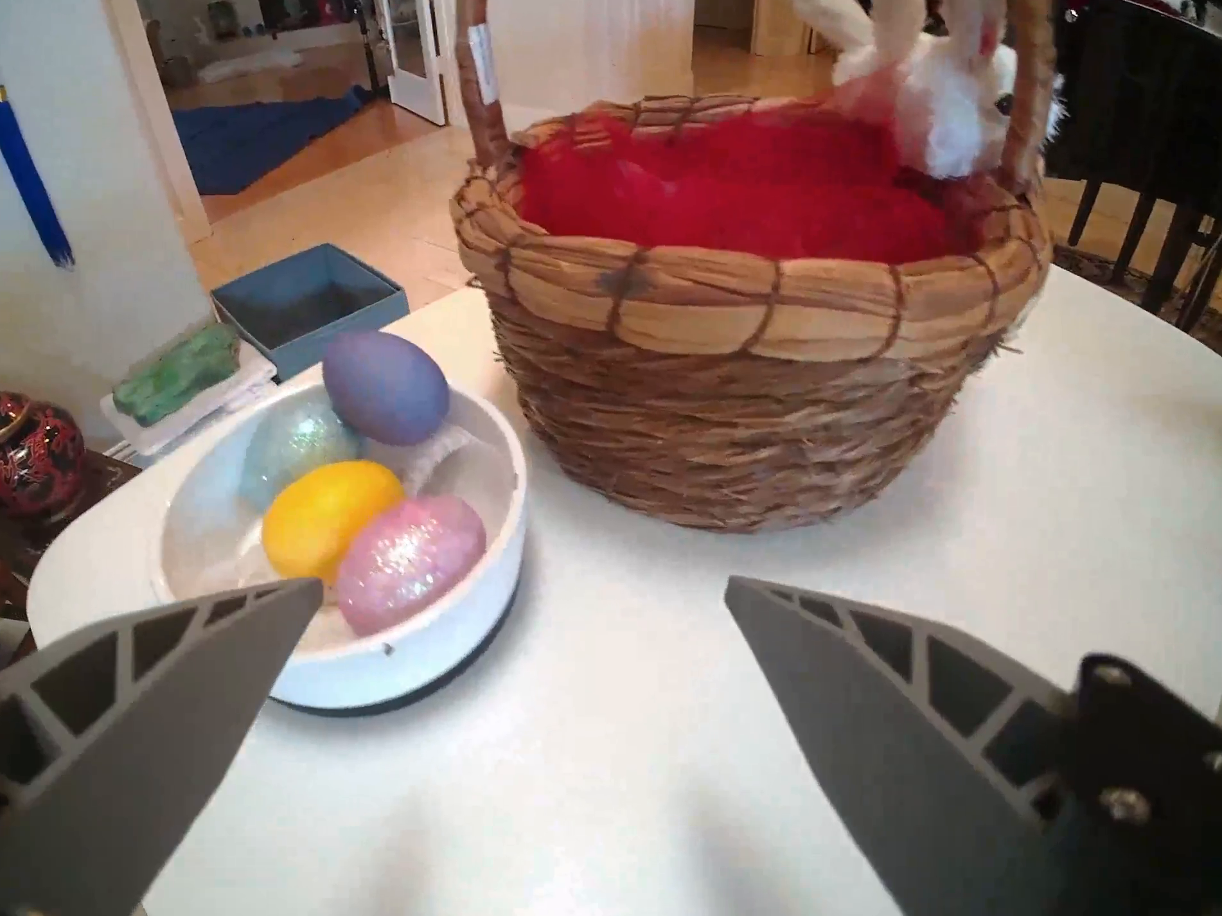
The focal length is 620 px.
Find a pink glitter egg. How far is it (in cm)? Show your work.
Pixel: (410, 561)
Endpoints: (336, 603), (479, 514)
Size in the image = sqrt((479 - 336)**2 + (603 - 514)**2) = 168 px
Physical size ~ 5.4 cm
Distance = focal length * physical size / size in the image = 620 * 5.4 / 168 = 19.9 cm
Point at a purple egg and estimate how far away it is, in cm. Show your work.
Pixel: (384, 388)
Endpoints: (322, 368), (450, 408)
Size in the image = sqrt((450 - 322)**2 + (408 - 368)**2) = 134 px
Physical size ~ 5.2 cm
Distance = focal length * physical size / size in the image = 620 * 5.2 / 134 = 24.1 cm
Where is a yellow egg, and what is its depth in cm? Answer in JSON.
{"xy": [327, 514], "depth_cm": 21.5}
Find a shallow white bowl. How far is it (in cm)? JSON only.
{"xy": [416, 656], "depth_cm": 19.3}
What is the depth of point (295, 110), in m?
3.953
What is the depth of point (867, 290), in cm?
17.0
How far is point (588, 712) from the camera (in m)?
0.209
